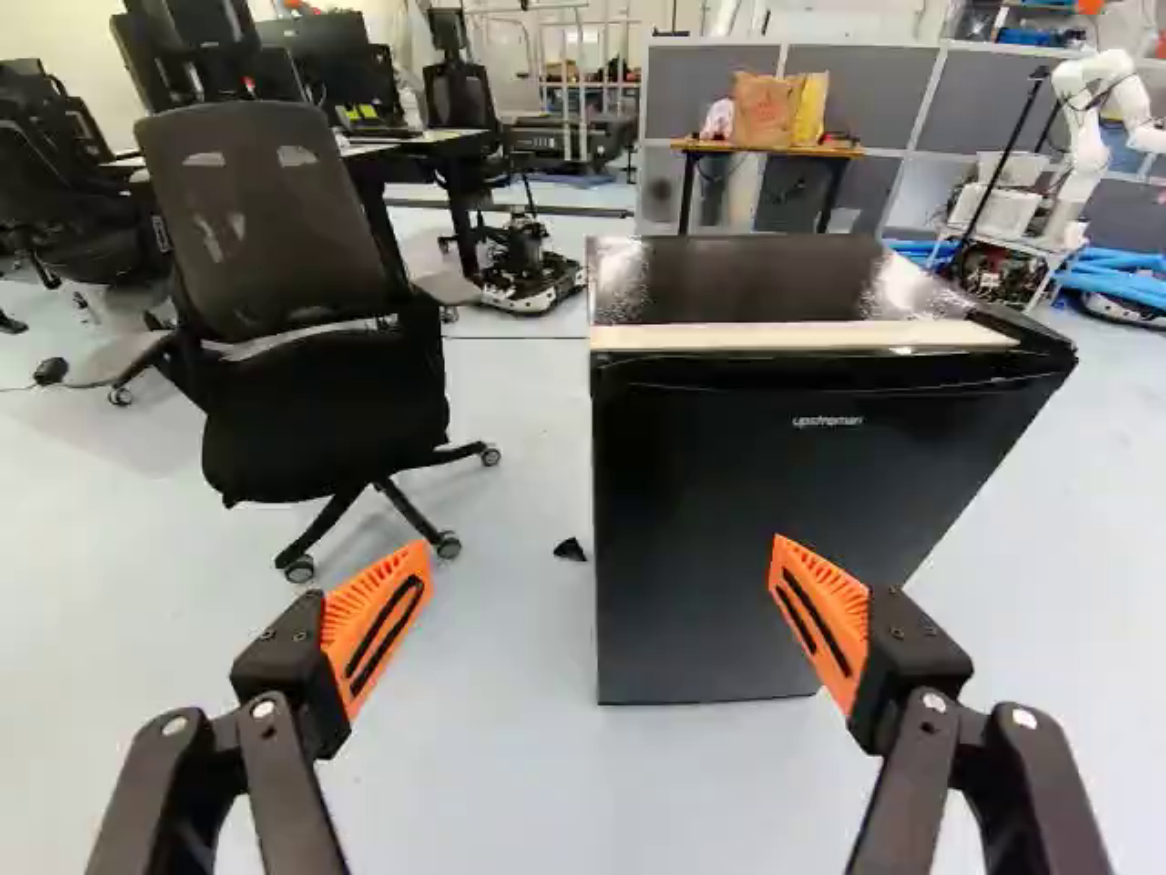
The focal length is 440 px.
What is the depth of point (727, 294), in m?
0.502
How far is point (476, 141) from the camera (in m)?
1.963
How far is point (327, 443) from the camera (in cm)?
82.3
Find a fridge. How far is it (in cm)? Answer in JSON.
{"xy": [784, 494], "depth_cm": 49.1}
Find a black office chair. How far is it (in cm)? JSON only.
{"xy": [328, 405], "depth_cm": 88.6}
